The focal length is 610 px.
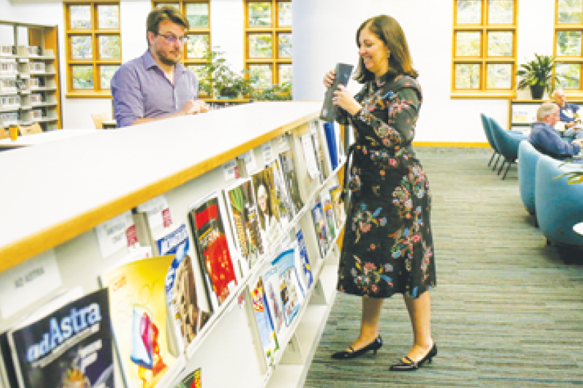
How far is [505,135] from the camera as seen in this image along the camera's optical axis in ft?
25.1

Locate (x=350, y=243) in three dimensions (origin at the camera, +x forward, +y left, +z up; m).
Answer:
(2.69, -0.26, -0.22)

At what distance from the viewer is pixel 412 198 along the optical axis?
8.40 ft

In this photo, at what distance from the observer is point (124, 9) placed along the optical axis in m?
11.4

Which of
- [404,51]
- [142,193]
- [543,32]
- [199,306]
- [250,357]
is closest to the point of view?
[142,193]

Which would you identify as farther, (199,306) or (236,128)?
(236,128)

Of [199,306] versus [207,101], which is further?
[207,101]

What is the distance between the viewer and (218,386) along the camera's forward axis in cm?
171

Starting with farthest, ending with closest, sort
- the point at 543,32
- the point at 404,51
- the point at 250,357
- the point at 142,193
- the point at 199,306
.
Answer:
the point at 543,32 > the point at 404,51 > the point at 250,357 > the point at 199,306 > the point at 142,193

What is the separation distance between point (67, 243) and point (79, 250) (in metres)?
0.03

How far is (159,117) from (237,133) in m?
1.06

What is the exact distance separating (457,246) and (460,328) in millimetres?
1679

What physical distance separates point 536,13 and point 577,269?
7.62m

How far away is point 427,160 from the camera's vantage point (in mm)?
9752

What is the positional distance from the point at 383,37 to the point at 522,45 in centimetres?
912

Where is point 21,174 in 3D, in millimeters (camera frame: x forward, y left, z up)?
(1187, 510, 37)

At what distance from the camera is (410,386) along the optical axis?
2.65 meters

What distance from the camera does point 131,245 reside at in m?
1.27

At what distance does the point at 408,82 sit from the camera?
8.24 feet

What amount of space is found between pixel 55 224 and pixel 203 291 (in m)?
0.68

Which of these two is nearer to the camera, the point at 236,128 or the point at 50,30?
the point at 236,128

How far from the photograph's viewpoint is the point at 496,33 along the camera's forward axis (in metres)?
10.7

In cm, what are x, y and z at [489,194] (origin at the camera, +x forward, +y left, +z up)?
(691, -226, 0)
